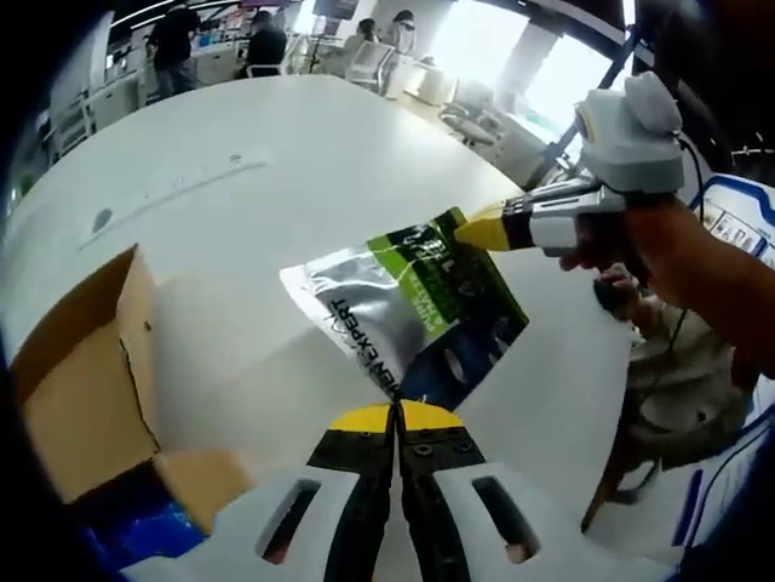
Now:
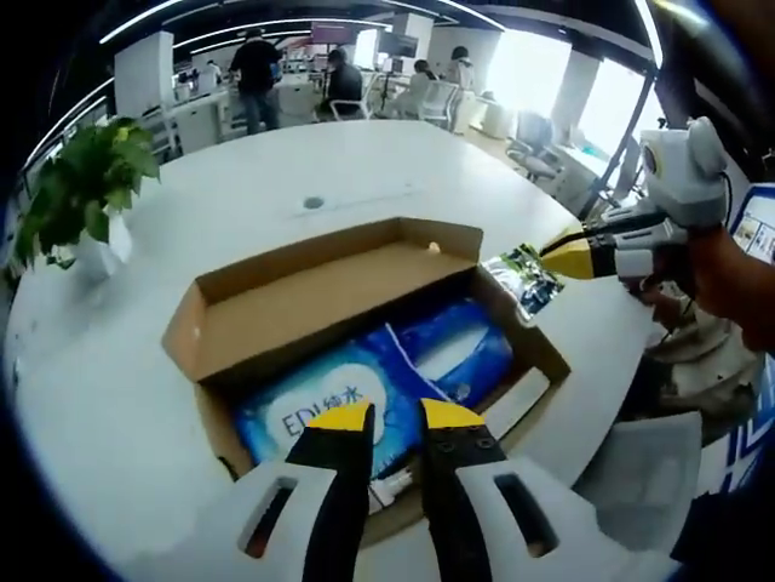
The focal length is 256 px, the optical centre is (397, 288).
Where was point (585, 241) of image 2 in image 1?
moved
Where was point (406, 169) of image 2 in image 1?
[251, 131]
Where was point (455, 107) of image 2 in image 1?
[389, 71]
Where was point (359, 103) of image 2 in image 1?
[278, 67]
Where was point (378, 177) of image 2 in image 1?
[200, 152]
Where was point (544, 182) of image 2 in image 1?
[481, 148]
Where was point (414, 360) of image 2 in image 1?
out of view
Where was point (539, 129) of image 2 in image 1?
[479, 94]
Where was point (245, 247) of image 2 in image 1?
out of view
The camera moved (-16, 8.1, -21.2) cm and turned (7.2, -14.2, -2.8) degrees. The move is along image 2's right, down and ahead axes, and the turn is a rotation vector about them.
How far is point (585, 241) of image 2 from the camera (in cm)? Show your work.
In image 1: it moved, so can't triangulate
Estimated depth ≈ 15.6 cm
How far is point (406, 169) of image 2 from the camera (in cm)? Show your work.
In image 1: (251, 131)
Lens distortion: too large to triangulate
Estimated depth ≈ 59.2 cm
